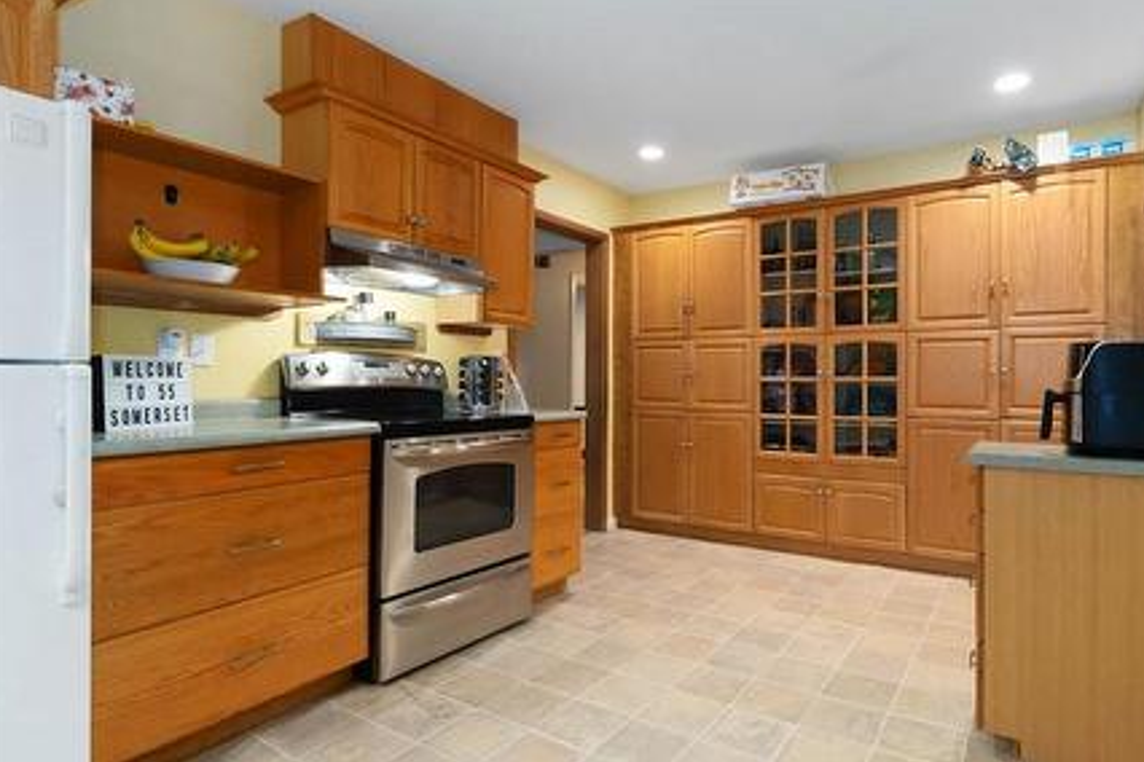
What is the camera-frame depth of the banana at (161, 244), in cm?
190.9
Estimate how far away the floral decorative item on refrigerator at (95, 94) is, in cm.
180.8
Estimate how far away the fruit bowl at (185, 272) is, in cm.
191.2
